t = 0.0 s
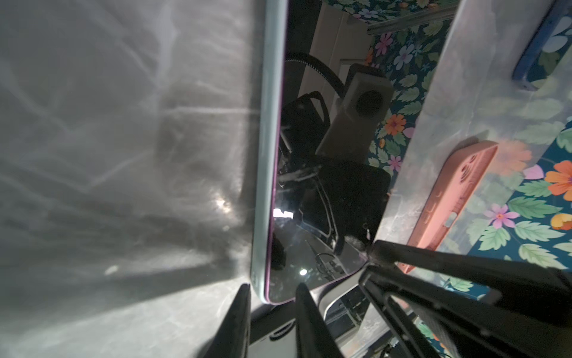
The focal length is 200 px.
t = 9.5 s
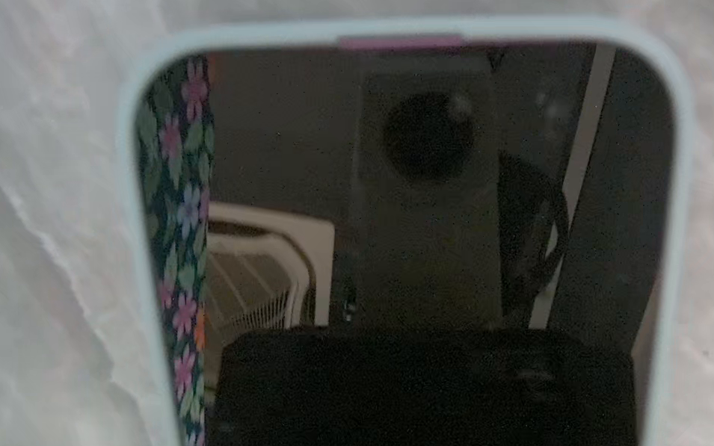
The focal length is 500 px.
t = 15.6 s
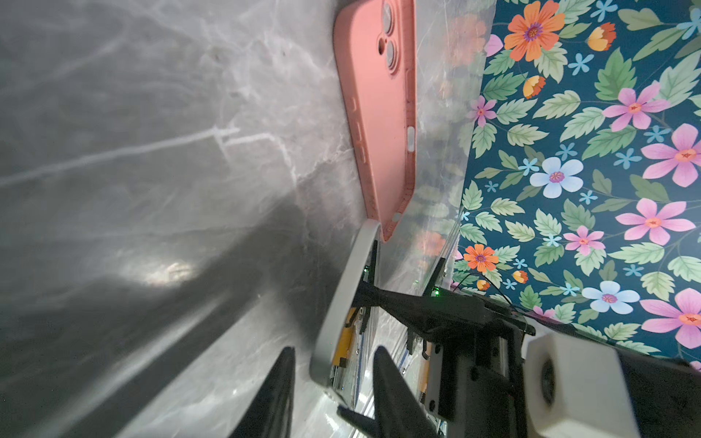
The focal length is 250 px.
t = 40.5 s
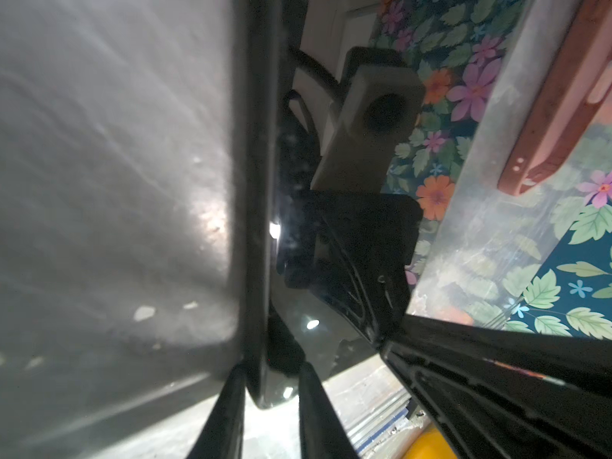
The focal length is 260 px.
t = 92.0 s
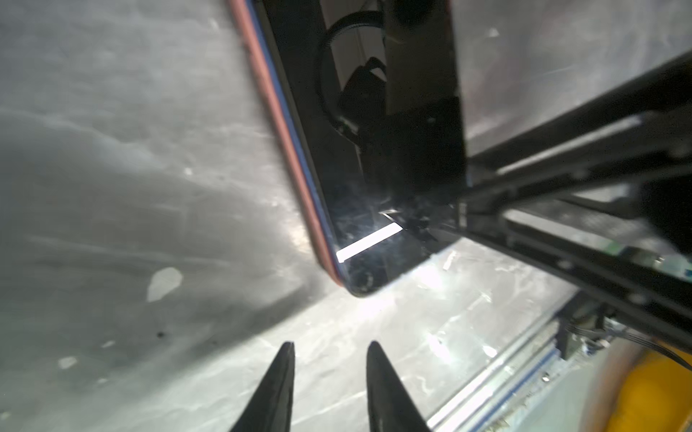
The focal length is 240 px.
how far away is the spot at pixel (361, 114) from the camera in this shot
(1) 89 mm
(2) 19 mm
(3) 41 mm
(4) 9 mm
(1)
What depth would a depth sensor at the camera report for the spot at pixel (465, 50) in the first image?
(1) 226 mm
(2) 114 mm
(2)
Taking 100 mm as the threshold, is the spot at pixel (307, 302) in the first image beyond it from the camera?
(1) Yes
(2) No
(2)
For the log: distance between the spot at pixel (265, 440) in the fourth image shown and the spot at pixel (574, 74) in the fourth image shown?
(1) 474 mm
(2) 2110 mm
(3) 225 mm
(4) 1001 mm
(3)
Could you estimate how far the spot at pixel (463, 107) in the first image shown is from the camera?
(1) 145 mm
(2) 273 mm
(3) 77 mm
(1)
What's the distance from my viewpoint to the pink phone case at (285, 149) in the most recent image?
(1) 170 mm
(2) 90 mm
(2)
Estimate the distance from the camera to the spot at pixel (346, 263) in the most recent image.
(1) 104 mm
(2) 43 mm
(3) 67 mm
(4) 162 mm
(1)
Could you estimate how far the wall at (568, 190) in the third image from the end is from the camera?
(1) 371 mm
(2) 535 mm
(2)
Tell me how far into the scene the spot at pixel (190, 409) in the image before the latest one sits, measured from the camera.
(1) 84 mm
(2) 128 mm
(1)
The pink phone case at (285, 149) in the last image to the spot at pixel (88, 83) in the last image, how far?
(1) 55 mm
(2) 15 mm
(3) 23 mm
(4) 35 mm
(1)
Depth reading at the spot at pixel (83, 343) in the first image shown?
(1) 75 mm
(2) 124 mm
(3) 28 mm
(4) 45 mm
(1)
